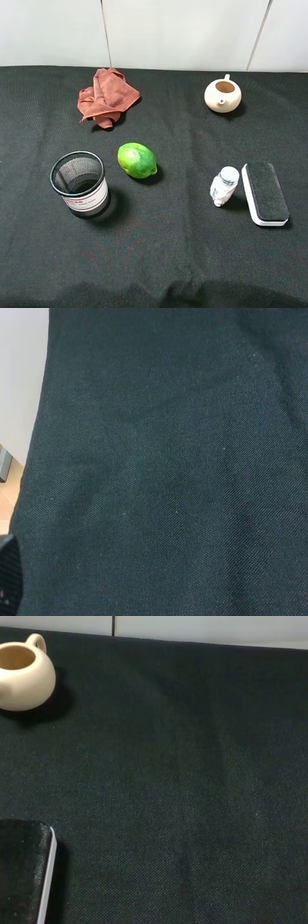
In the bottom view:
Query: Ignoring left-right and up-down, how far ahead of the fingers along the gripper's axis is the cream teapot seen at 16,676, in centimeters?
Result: 37.9 centimeters
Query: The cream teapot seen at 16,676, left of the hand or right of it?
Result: Left
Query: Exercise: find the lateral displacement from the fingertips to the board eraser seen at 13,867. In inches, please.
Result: 4.0 inches left
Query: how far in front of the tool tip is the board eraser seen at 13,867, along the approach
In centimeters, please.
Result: 20.3 centimeters
